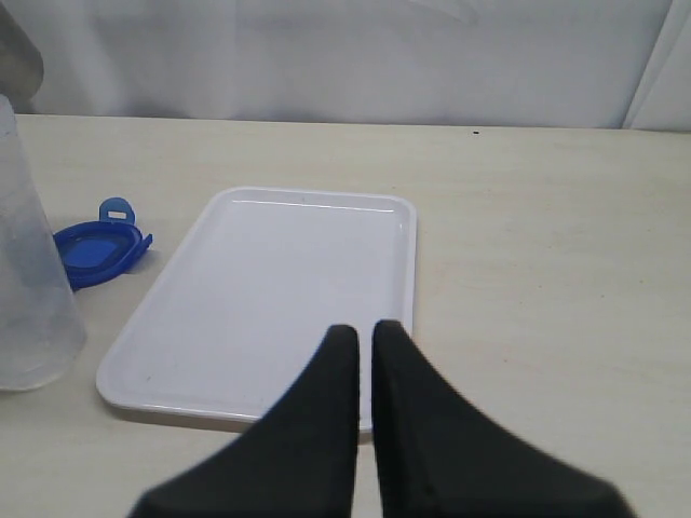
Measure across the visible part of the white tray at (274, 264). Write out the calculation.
Actual size ≈ 20.4 cm
Edge pixels: (145, 295), (411, 315)
Apparent size = sqrt((411 - 145)^2 + (315 - 295)^2) = 267 px
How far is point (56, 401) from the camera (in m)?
0.343
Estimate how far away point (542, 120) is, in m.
0.689
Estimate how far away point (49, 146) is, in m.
0.644
